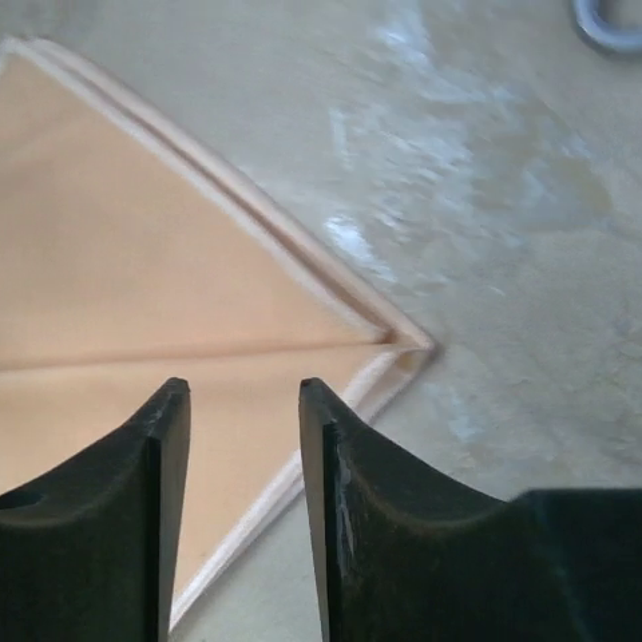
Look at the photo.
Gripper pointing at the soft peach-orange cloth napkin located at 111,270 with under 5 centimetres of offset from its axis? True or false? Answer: false
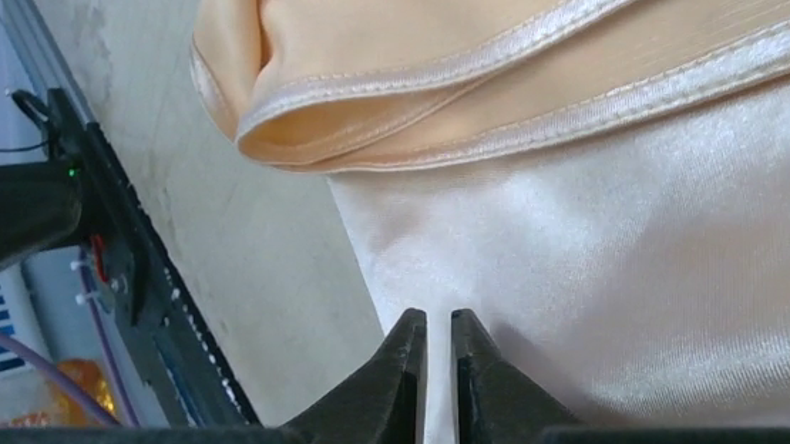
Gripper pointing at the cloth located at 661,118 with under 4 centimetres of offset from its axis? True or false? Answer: false
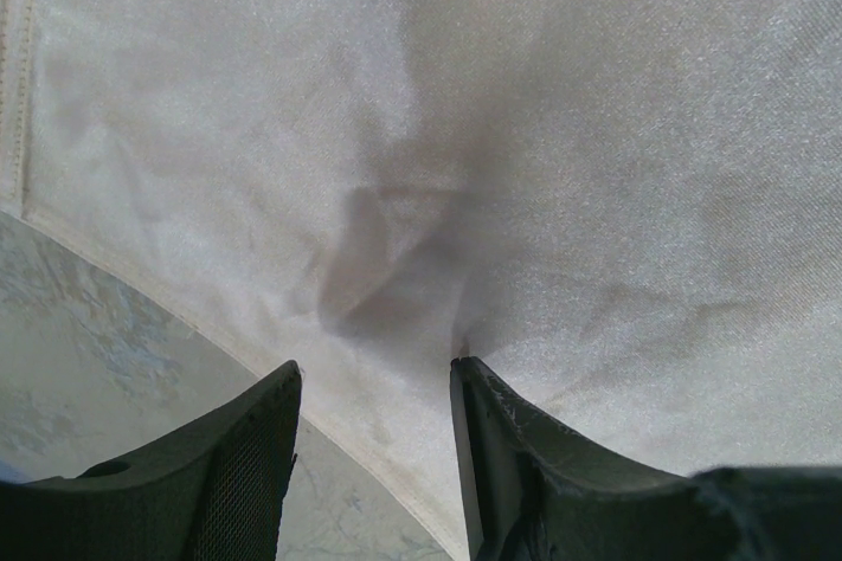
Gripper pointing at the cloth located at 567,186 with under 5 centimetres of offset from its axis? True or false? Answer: false
